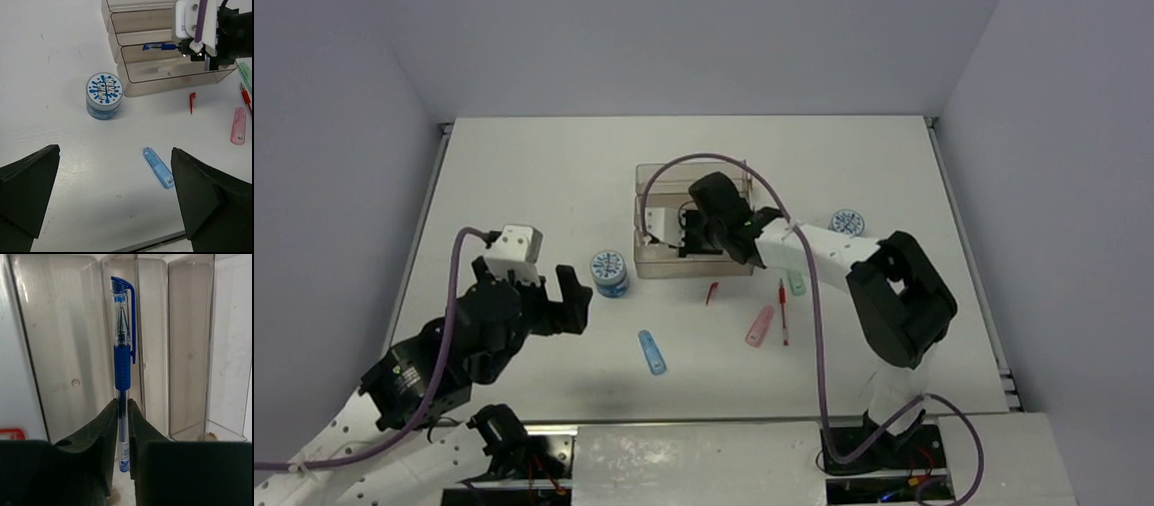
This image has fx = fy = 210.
Of the containers @ [175, 78] and the red pen @ [251, 110], which is a longer way from the camera?
a) the red pen b) the containers
=> a
From where this photo was taken, how far away is the pink stick @ [238, 126]?
a) 43.5 cm b) 64.3 cm c) 95.0 cm d) 29.4 cm
=> a
How far does the green stick @ [249, 78] lie from the point of view of this shot?
a) 47.5 cm b) 87.8 cm
=> a
Distance from camera to the blue stick @ [158, 166]: does it exceed 70 cm?
a) No b) Yes
=> a
I'm trying to tell which is farther from the camera, the spot at pixel [80, 154] or the small red cap @ [193, 102].
a) the small red cap @ [193, 102] b) the spot at pixel [80, 154]
=> a
Quick check: how far is the pink stick @ [238, 126] from the containers @ [175, 78]?
a) 17.3 cm b) 9.0 cm
=> a
What's the spatial distance between the red pen @ [251, 110] and the spot at pixel [198, 28]?
a) 32.0 cm b) 61.2 cm
=> a
Camera distance of the spot at pixel [152, 151]?
a) 39.0 cm b) 19.9 cm
=> a
